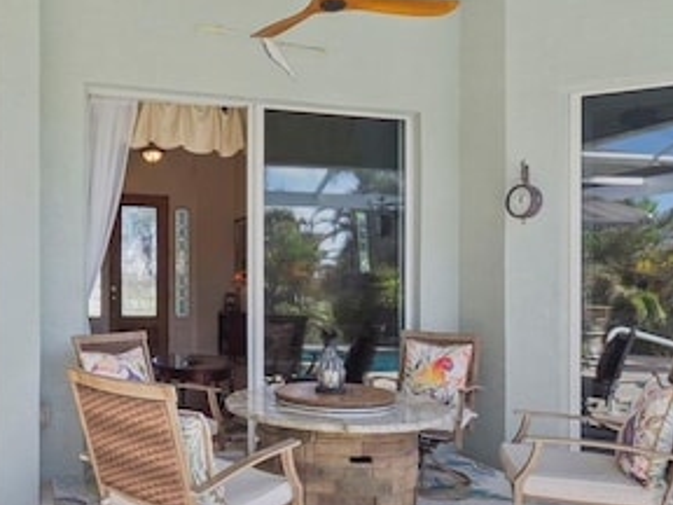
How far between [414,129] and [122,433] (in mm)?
3697

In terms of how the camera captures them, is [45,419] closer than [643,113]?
Yes

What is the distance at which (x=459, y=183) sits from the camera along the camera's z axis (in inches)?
212

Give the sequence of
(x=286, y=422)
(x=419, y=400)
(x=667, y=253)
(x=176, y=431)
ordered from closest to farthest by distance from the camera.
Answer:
(x=176, y=431) → (x=286, y=422) → (x=419, y=400) → (x=667, y=253)

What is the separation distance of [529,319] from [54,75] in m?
3.43

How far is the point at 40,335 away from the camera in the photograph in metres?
3.90

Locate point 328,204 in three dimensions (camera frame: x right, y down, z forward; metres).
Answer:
(-0.09, -0.34, 5.12)

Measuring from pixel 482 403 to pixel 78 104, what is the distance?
337 cm

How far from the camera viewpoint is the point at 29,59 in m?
3.57

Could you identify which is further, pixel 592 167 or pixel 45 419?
pixel 592 167

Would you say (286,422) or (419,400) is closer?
(286,422)

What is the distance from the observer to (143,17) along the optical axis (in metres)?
4.39

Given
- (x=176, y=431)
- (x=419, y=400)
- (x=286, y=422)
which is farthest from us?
(x=419, y=400)

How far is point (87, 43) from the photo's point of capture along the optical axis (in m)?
4.20

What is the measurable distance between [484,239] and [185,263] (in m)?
4.43

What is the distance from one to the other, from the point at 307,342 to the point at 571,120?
2275mm

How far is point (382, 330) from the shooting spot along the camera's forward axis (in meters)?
5.26

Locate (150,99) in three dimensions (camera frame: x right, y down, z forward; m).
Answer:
(-1.24, -1.01, 4.47)

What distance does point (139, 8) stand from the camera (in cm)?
438

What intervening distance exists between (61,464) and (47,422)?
11.5 inches

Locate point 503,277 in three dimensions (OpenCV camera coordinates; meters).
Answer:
(1.07, 0.18, 4.88)

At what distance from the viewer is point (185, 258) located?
8.45 metres

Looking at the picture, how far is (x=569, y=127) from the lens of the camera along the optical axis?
16.1 feet
